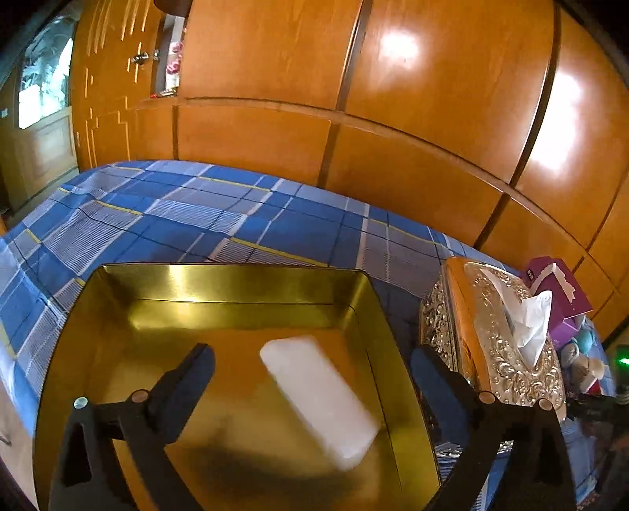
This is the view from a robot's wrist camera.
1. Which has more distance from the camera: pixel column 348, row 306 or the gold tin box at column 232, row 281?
pixel column 348, row 306
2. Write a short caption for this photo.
A white object lies in a gold tray on a table with a blue checked cloth, beside an ornate tissue box.
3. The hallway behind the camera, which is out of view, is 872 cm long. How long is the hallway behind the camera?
The hallway is 872 cm long.
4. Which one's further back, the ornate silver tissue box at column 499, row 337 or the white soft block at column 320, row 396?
white soft block
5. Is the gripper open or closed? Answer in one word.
Open
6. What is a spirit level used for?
A spirit level is used to check whether a surface is perfectly horizontal or vertical.
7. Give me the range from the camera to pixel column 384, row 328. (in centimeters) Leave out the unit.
18.4
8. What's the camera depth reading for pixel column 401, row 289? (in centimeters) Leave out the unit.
28.8
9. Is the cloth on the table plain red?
No, it is a blue checked cloth.
